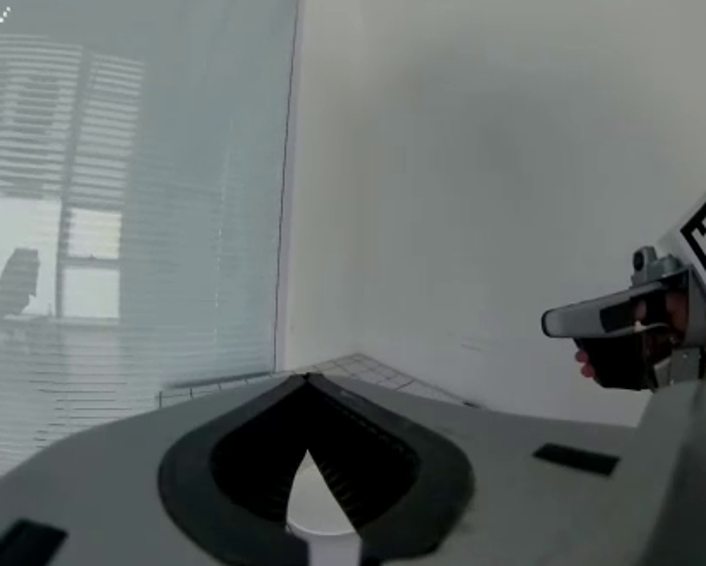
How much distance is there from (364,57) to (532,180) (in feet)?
2.571

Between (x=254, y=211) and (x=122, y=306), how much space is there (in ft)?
1.273

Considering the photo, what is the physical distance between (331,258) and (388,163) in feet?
1.124

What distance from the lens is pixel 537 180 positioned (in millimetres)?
474

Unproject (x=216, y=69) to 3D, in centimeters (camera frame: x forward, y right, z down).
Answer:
(47.8, -33.6, -56.1)

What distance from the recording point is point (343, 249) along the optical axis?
0.786 m

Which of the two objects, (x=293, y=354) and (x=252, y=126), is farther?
(x=293, y=354)

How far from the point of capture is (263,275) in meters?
0.636

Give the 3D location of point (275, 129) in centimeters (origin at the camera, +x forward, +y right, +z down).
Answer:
(60.9, -20.2, -42.2)

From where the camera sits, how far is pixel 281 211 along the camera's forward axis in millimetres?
651

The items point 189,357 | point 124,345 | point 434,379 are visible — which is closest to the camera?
point 124,345

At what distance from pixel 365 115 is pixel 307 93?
0.236 m

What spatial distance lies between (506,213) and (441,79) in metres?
0.421

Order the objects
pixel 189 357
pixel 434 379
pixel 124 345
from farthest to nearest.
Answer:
pixel 434 379 → pixel 189 357 → pixel 124 345

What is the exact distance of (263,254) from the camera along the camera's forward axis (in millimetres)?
630

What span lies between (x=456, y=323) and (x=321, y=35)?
1.015 meters

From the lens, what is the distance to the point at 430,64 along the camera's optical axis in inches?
23.89

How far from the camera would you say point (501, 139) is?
20.35 inches

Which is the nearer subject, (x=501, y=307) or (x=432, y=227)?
(x=501, y=307)

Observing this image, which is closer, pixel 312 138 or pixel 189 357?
pixel 189 357

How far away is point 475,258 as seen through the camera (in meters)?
0.587

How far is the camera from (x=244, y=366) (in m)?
0.625

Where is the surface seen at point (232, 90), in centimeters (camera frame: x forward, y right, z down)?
(51.6, -30.0, -50.7)
